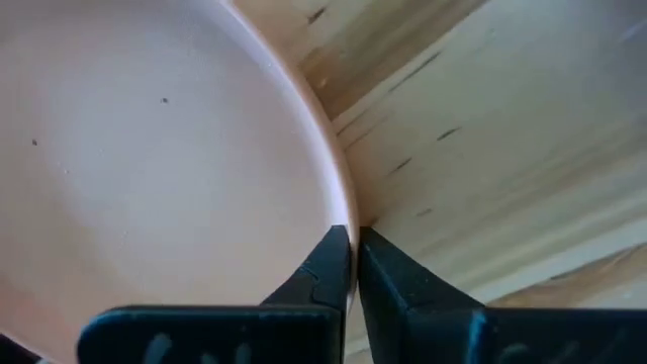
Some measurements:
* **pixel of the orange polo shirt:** no orange polo shirt visible
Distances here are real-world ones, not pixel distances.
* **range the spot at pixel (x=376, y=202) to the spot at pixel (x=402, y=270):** 4.0 cm
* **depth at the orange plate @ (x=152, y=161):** 12.4 cm
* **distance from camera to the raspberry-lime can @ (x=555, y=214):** not in frame
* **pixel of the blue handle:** blue handle not visible
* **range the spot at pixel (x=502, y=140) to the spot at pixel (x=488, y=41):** 2.8 cm
